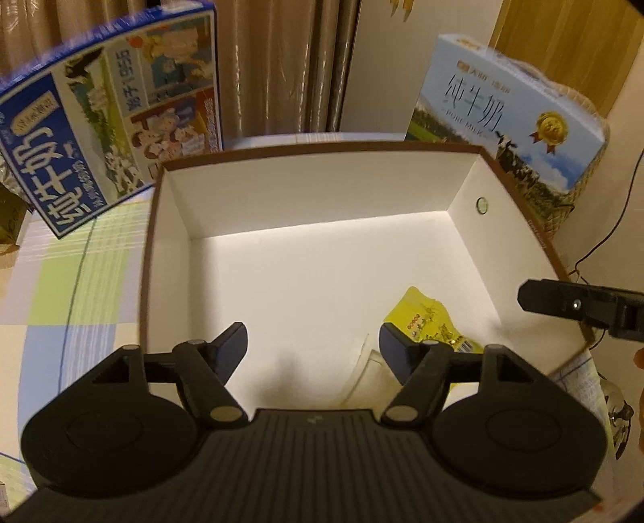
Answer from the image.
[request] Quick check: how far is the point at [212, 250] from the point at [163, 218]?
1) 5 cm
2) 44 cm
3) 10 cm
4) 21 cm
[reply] 3
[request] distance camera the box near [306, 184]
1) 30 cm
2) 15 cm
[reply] 1
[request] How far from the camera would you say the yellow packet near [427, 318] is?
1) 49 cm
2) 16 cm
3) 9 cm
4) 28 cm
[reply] 4
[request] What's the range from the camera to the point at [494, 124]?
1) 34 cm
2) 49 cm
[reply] 1
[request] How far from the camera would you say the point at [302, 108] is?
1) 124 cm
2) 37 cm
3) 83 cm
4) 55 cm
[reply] 1
